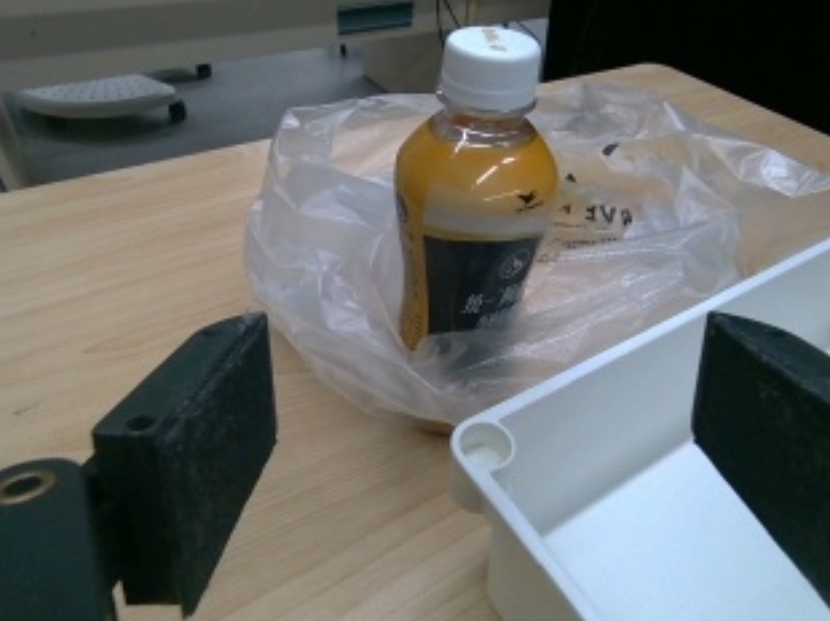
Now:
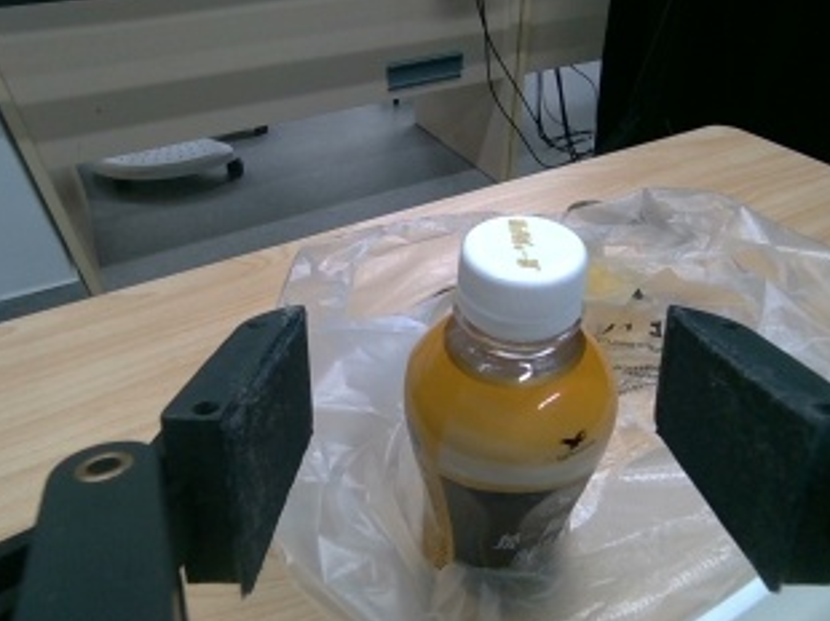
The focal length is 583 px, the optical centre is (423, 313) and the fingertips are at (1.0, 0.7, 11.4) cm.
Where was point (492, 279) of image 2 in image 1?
[471, 56]
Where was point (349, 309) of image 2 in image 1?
[330, 165]
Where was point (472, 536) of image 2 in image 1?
[444, 300]
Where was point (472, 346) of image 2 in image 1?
[451, 127]
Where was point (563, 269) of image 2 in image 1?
[524, 51]
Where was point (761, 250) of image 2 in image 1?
[678, 136]
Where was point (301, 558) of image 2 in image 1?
[306, 318]
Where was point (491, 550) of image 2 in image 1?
[458, 314]
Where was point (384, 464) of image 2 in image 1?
[368, 268]
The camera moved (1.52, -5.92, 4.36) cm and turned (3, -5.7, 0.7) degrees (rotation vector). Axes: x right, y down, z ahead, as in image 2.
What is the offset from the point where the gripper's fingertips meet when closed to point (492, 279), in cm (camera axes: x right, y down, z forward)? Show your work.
Match in image 1: (471, 56)
Lens distortion: small
With the camera's turn undone = (471, 56) rotated by (-3, 5.7, -0.7) degrees = (525, 88)
Disparity in y = 88 − 279 = -191 px
Pixels from centre = 88 − 313 = -225 px
Depth = (focal length × move down − pixels from centre × move ahead) / disparity = (583 × (-5.92) − (-225) × 4.36) / (-191) = (-3451.36 − (-981)) / (-191) = -2470.36 / (-191) = 12.9 cm
Right of the camera = (x − centre x) × depth / focal length = (492 − 423) × 12.9 / 583 = 1.5 cm
Down from the camera = (y − centre y) × depth / focal length = (279 − 313) × 12.9 / 583 = -0.8 cm
From the fingertips = (right, down, depth) − fingertips = (1.5, -0.8, 12.9) − (1.0, 0.7, 11.4) = (0.5, -1.5, 1.5) cm
Is that point where the fingertips would close? no
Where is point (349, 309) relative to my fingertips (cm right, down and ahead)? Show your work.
Match in image 1: (330, 165)
Lens distortion: small
With the camera's turn undone = (330, 165) rotated by (-3, 5.7, -0.7) degrees = (388, 199)
Disparity in y = 199 − 309 = -110 px
Pixels from centre = 199 − 313 = -114 px
Depth = (focal length × move down − pixels from centre × move ahead) / disparity = (583 × (-5.92) − (-114) × 4.36) / (-110) = (-3451.36 − (-497.04)) / (-110) = -2954.32 / (-110) = 26.9 cm
Right of the camera = (x − centre x) × depth / focal length = (349 − 423) × 26.9 / 583 = -3.4 cm
Down from the camera = (y − centre y) × depth / focal length = (309 − 313) × 26.9 / 583 = -0.2 cm
From the fingertips = (right, down, depth) − fingertips = (-3.4, -0.2, 26.9) − (1.0, 0.7, 11.4) = (-4.4, -0.9, 15.5) cm
Is that point where the fingertips would close? no
